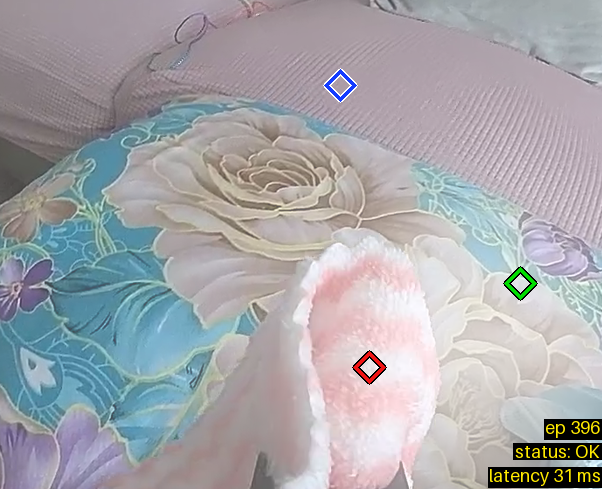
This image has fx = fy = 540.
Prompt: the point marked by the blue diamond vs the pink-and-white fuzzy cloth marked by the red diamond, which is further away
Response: the point marked by the blue diamond

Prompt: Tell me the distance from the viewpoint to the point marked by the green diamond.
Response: 13.8 inches

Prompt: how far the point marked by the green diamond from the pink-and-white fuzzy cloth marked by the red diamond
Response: 11.0 inches

